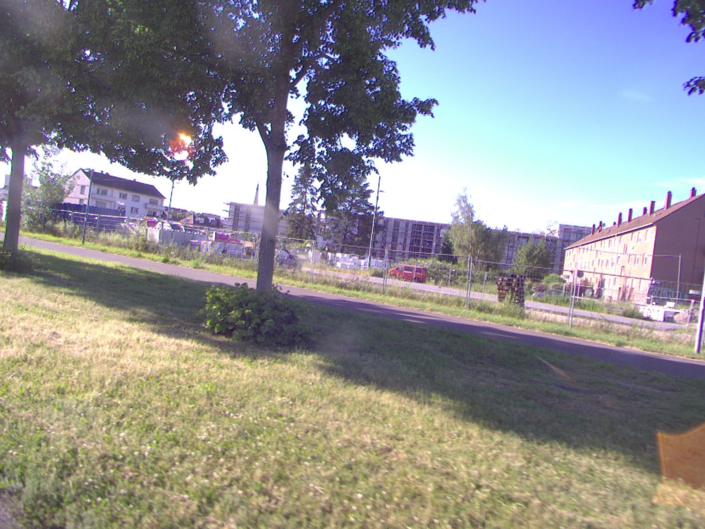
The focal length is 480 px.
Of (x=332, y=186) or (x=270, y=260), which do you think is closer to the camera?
(x=270, y=260)

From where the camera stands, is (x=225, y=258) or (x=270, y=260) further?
(x=225, y=258)

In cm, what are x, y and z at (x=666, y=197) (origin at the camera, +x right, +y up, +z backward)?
(3846, 782, -5790)

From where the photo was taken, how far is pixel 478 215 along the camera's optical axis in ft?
226

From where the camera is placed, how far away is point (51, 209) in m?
36.5

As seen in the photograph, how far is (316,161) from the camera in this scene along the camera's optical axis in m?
9.55

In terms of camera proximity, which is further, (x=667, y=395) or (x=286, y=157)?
(x=286, y=157)

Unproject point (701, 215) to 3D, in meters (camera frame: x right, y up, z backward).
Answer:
(37.40, 5.04, -50.53)

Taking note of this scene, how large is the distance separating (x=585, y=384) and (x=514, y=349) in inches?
87.3

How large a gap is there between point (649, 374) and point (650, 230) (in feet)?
174

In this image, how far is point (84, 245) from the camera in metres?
28.6

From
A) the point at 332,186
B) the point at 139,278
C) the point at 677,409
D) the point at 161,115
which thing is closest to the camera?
the point at 677,409

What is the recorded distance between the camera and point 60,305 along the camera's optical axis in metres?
8.43

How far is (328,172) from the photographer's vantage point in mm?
9934

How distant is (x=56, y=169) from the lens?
1455 inches

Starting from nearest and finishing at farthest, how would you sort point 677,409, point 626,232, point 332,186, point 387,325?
1. point 677,409
2. point 332,186
3. point 387,325
4. point 626,232

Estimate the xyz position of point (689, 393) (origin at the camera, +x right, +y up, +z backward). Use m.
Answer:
(5.60, -2.05, -7.82)

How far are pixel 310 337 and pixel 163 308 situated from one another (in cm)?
364

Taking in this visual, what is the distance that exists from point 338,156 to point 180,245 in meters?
23.7

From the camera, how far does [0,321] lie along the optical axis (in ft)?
21.0

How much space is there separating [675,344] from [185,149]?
45.5 ft

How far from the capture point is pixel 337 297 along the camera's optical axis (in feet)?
56.7

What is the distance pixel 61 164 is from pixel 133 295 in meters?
31.3
